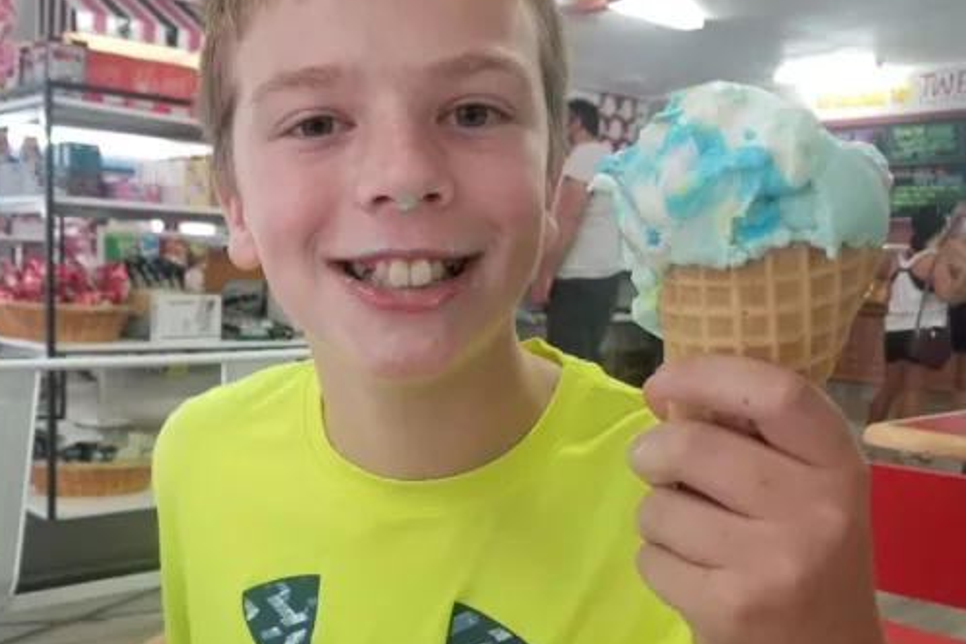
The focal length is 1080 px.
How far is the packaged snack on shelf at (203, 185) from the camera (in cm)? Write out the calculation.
Edges: (194, 155), (205, 208)
True size ≈ 26.8 cm
Size in the image = √((205 − 194)² + (208 − 155)²) = 54 px
Depth = focal length × true size / size in the image = 1080 × 26.8 / 54 = 536.0 cm
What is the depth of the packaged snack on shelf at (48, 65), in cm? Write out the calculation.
Edges: (18, 63), (87, 62)
True size ≈ 30.1 cm
Size in the image = √((87 − 18)² + (63 − 62)²) = 69 px
Depth = focal length × true size / size in the image = 1080 × 30.1 / 69 = 471.1 cm
